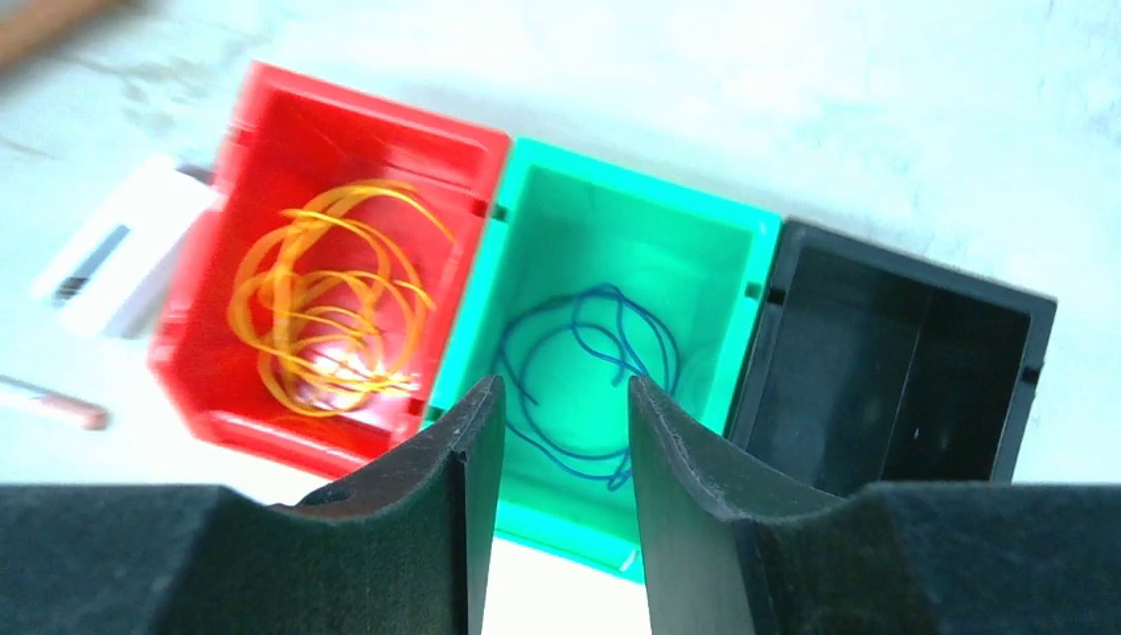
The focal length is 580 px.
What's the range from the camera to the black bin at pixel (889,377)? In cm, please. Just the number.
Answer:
31.4
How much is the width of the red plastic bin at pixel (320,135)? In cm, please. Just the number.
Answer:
12.0
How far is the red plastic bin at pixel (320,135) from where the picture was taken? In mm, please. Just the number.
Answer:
281
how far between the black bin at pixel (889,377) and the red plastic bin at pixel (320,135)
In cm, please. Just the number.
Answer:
32.4
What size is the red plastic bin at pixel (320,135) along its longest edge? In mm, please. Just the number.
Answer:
179
